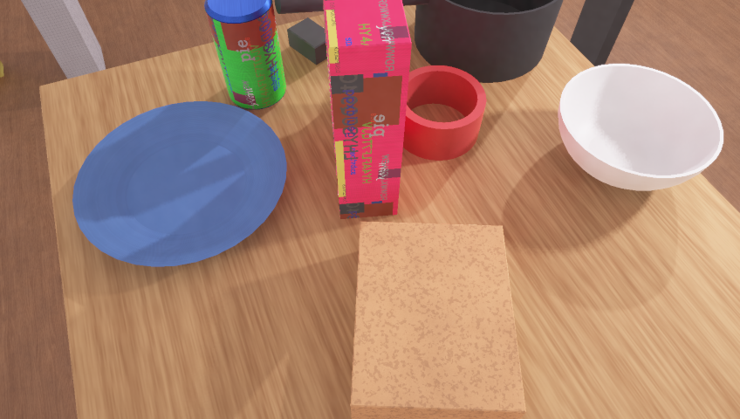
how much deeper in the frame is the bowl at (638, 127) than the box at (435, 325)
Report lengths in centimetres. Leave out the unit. 17.6
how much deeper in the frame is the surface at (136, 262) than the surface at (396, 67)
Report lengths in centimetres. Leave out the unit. 9.7
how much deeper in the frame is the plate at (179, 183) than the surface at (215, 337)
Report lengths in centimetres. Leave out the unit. 8.8
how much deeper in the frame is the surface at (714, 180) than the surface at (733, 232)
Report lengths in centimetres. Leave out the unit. 110.9
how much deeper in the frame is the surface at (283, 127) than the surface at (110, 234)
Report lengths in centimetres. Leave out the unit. 9.9
